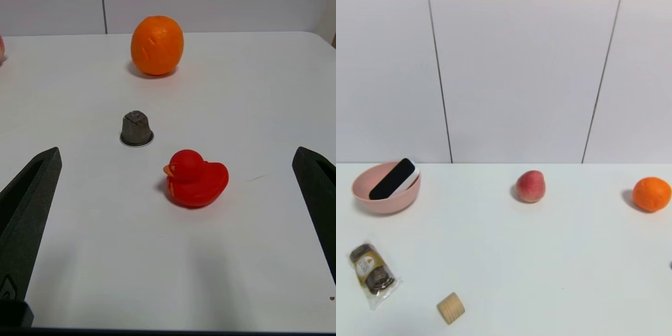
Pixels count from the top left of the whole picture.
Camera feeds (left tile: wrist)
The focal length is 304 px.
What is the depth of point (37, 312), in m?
0.191
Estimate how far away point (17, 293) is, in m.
0.080
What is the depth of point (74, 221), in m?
0.245
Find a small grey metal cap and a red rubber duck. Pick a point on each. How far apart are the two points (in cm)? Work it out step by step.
Small grey metal cap: at (136, 128), depth ~ 30.5 cm
Red rubber duck: at (197, 179), depth ~ 24.5 cm
Difference across the image ~ 7.2 cm
Depth difference = 30.5 - 24.5 = 6.0 cm
Straight-line distance = sqrt(difference across the image**2 + depth difference**2) = sqrt(7.2**2 + 6.0**2) = 9.4 cm
